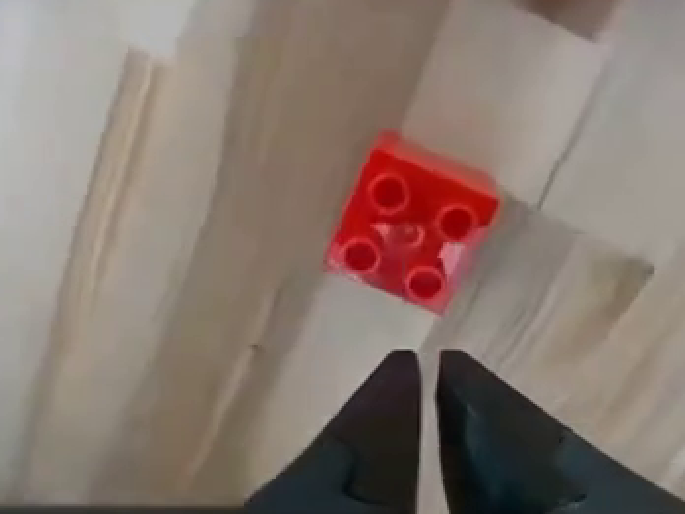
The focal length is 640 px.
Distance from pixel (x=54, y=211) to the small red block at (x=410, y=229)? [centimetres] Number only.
10.0
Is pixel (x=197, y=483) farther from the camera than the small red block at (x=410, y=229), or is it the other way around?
pixel (x=197, y=483)
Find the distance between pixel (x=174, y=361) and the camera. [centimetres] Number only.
19.2
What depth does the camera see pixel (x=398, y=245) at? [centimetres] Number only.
14.5
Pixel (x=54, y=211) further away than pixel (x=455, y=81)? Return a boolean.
True
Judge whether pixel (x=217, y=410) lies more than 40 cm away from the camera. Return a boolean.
False
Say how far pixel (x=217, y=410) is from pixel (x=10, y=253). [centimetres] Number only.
7.4
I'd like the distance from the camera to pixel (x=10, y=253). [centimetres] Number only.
18.5
